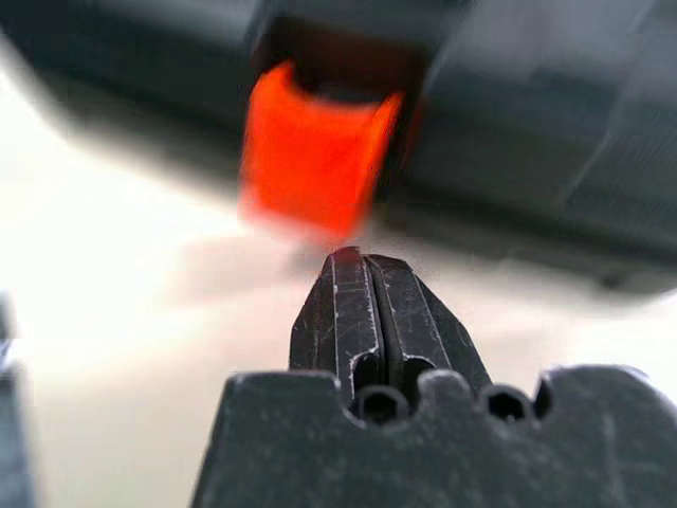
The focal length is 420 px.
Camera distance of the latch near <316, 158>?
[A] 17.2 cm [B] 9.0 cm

B

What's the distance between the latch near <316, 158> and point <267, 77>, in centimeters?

2.3 cm

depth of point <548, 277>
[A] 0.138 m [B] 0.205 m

A

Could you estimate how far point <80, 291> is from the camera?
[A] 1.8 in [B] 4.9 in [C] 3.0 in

B

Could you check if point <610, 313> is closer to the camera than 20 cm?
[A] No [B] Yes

B

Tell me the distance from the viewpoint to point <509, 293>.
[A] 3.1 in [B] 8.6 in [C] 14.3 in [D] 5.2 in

D

